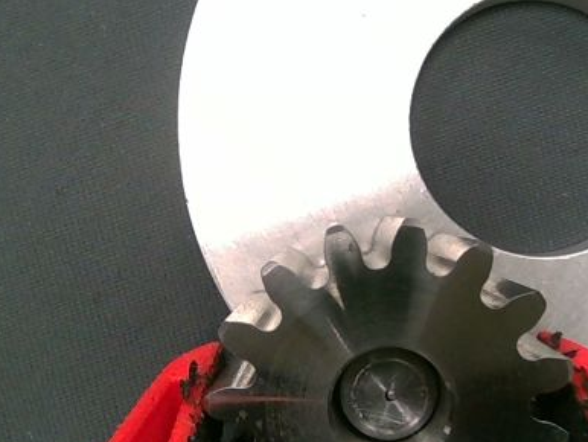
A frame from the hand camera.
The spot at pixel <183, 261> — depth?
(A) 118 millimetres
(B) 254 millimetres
(A) 118 millimetres
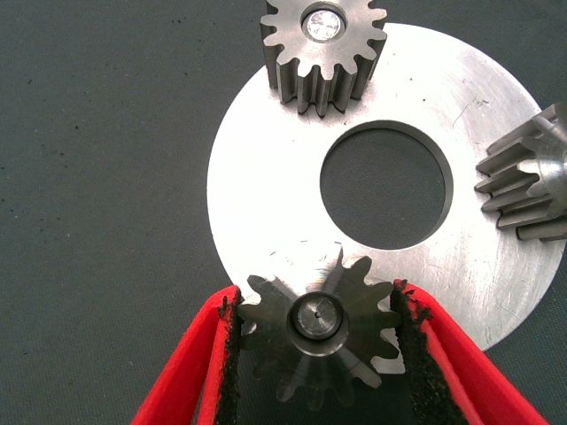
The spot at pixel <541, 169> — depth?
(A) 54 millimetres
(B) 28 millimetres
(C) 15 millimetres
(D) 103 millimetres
(D) 103 millimetres
